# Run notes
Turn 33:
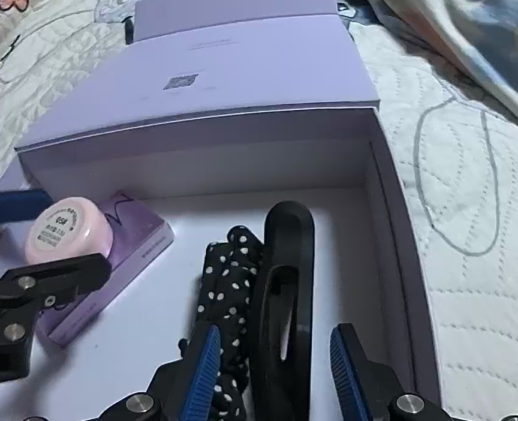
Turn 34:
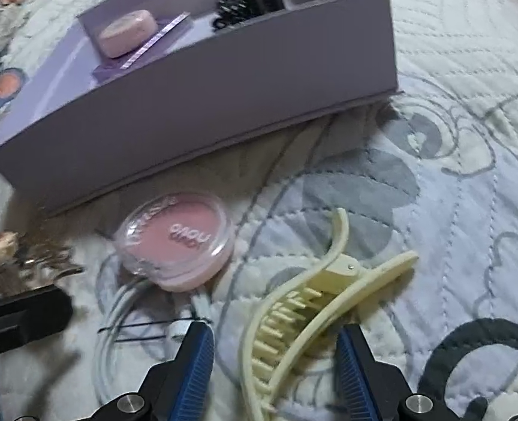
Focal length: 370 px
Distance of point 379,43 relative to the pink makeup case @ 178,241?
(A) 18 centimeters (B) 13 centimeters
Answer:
B
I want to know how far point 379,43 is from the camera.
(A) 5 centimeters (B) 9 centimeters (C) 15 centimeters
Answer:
C
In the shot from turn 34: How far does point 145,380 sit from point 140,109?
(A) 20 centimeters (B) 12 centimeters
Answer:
B
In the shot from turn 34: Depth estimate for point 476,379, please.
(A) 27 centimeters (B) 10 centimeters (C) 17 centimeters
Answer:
B
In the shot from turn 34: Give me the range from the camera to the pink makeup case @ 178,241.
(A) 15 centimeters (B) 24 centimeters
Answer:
A
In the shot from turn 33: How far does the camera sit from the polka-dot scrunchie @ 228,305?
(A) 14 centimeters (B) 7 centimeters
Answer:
A
